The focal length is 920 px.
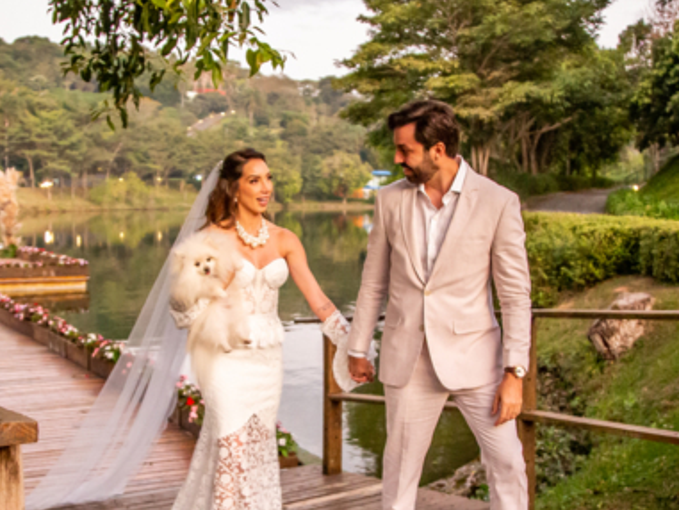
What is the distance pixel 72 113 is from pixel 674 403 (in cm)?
7035

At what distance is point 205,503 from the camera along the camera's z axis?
3.72m

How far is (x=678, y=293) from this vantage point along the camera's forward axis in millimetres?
11938

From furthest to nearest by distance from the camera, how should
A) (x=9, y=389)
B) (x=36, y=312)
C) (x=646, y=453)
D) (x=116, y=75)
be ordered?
(x=36, y=312) > (x=9, y=389) > (x=646, y=453) > (x=116, y=75)

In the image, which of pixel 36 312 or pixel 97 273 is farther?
pixel 97 273

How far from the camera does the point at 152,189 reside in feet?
258

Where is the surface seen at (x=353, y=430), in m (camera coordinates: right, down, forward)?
(0.17, 2.13, 11.08)

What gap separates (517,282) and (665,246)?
10547mm

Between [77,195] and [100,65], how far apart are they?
234ft

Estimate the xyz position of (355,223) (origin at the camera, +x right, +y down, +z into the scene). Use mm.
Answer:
(1004, -2022, 60724)

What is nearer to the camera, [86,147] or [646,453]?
[646,453]

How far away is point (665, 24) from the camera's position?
1835 inches

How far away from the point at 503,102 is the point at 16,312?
20287mm

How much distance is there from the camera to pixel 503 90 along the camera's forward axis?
30.4m

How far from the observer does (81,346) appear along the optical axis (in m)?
10.2

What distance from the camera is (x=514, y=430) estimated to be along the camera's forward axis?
3224 millimetres

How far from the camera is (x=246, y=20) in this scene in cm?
338

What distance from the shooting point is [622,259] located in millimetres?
14229

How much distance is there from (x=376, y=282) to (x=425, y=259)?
251mm

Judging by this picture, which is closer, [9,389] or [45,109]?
[9,389]

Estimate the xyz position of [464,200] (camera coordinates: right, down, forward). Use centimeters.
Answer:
(41, -18, 311)

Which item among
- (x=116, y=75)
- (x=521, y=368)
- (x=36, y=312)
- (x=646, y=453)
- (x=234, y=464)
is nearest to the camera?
(x=521, y=368)

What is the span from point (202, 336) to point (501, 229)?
1391mm
